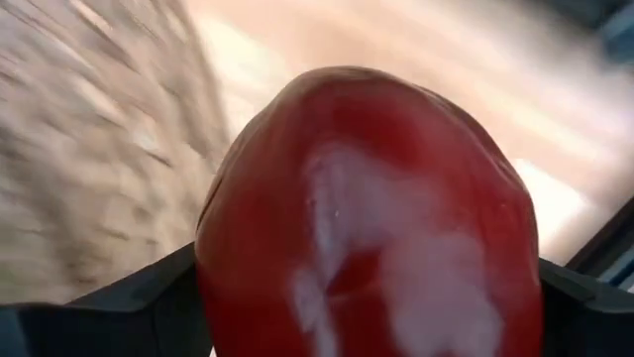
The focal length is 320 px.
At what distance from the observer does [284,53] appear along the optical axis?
16.3 centimetres

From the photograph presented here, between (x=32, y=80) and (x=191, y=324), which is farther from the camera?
(x=32, y=80)

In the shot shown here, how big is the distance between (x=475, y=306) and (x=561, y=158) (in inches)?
6.54

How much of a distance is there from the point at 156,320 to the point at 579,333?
0.260 ft

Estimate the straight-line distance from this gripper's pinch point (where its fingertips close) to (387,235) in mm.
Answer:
55

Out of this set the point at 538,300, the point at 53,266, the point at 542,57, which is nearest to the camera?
the point at 538,300

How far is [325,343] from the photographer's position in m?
0.053

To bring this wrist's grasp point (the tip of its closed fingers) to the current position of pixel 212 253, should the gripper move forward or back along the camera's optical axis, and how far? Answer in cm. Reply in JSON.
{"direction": "back", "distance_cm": 4.2}

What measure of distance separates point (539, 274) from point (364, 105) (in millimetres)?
52

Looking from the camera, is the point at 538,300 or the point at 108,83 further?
the point at 108,83

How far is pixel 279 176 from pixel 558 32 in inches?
6.67

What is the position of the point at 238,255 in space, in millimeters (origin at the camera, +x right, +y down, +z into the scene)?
(-15, 14, 61)

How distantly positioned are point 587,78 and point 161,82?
215 millimetres

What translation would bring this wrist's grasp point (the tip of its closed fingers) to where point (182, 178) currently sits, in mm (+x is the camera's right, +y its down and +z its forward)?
(-84, -19, 71)

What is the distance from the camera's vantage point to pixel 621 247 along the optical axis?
0.178m

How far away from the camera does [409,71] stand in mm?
163

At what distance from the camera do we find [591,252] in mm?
189

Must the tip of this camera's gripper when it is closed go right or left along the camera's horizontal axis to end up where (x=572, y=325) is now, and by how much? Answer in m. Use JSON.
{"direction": "right", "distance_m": 0.038}

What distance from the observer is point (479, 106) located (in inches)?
6.60

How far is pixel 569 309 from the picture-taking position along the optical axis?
61mm

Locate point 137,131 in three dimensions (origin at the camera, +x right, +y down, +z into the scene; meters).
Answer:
(-0.096, -0.026, 0.173)

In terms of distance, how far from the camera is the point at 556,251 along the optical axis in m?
0.196

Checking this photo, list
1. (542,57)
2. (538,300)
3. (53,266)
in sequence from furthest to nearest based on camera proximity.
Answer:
(53,266) > (542,57) > (538,300)

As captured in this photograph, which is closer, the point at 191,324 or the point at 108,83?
the point at 191,324

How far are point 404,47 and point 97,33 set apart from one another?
0.151 metres

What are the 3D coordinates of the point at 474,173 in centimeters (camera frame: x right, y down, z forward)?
(3.0, -0.1, 6.1)

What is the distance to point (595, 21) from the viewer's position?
0.140 m
